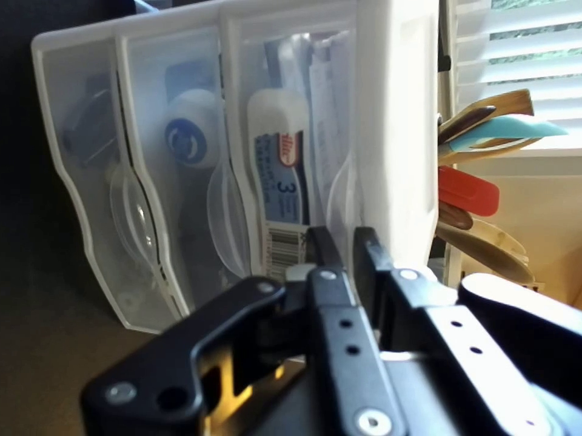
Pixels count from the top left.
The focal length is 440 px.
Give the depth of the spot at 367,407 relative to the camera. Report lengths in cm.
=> 7.2
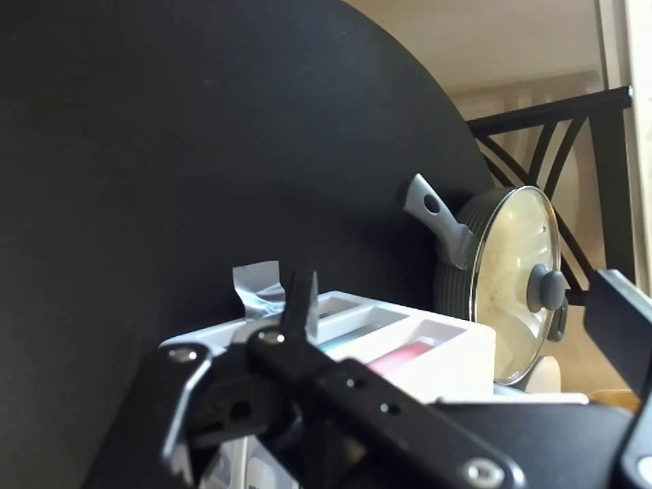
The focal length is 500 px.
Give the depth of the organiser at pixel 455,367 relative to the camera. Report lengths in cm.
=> 34.6
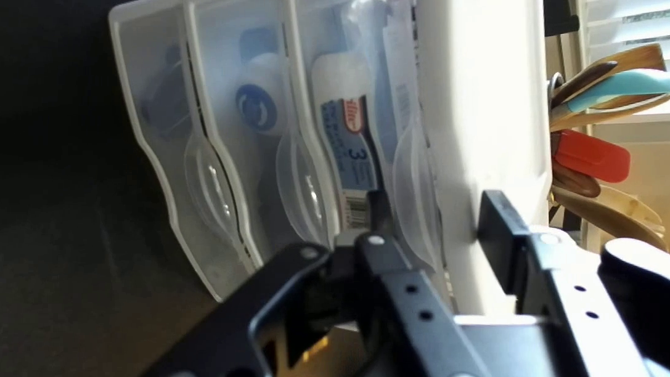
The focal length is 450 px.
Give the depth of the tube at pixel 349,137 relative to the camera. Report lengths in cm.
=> 16.9
